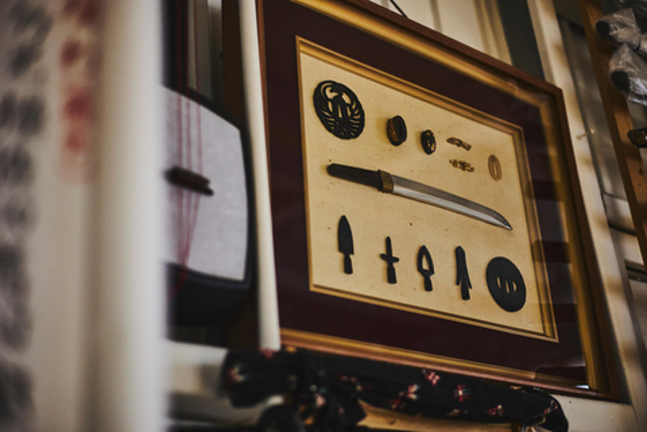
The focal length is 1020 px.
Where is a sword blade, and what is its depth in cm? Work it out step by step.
Position in the image: (446, 201)
Edges: (391, 177), (511, 226)
Size in pixels = √((511 − 391)² + (226 − 177)²) = 130 px
Real size ≈ 15.8 cm
Depth = focal length × real size ÷ size in pixels = 1020 × 15.8 ÷ 130 = 124.0 cm
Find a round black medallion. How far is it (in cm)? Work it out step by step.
Position in the image: (339, 110)
Edges: (320, 83), (356, 137)
Size in pixels = √((356 − 320)² + (137 − 83)²) = 65 px
Real size ≈ 7.7 cm
Depth = focal length × real size ÷ size in pixels = 1020 × 7.7 ÷ 65 = 120.8 cm
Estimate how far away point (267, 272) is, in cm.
102.1
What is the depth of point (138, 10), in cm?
86.6
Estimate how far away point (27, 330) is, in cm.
81.7
